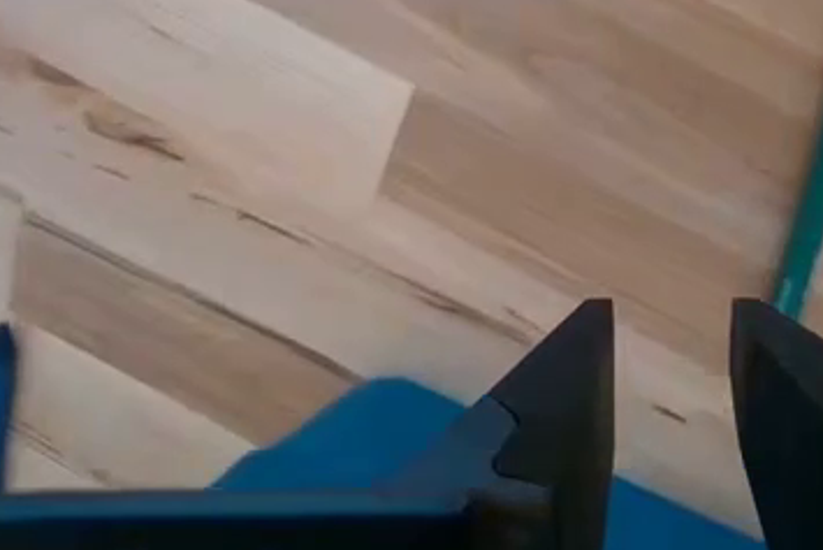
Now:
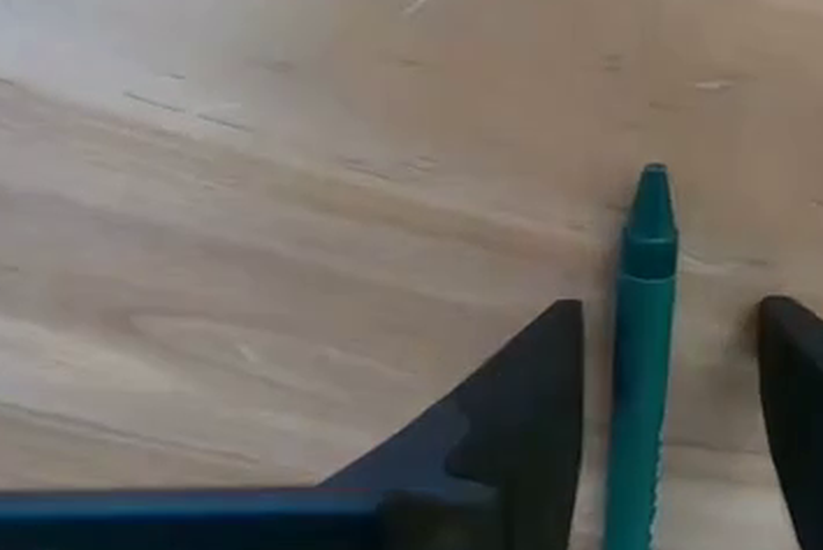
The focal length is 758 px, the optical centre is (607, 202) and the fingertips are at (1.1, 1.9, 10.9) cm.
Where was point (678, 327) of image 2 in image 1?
out of view
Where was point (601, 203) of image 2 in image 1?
out of view
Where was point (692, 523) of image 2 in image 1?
out of view
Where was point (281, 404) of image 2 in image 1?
[602, 130]
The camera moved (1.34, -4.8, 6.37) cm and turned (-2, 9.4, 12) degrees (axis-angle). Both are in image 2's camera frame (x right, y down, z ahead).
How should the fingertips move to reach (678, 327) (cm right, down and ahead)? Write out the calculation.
Match in image 1: out of view, so can't triangulate
Depth by eye ~ 10.4 cm
Right of the camera = (x - centre x) * depth / focal length = (678 - 607) * 10.4 / 758 = 1.0 cm
Down from the camera = (y - centre y) * depth / focal length = (327 - 202) * 10.4 / 758 = 1.7 cm
Offset = (right, down, depth) - fingertips = (1.0, 1.7, 10.4) - (1.1, 1.9, 10.9) = (-0.1, -0.2, -0.5) cm
Would the fingertips close on that exact spot? yes
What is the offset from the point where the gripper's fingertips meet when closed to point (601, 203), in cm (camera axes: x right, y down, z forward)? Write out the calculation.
Match in image 1: out of view, so can't triangulate
Depth by eye ~ 9.7 cm
Right of the camera = (x - centre x) * depth / focal length = (601 - 607) * 9.7 / 758 = -0.1 cm
Down from the camera = (y - centre y) * depth / focal length = (203 - 202) * 9.7 / 758 = 0.0 cm
Offset = (right, down, depth) - fingertips = (-0.1, 0.0, 9.7) - (1.1, 1.9, 10.9) = (-1.2, -1.9, -1.2) cm
Would the fingertips close on that exact spot? no
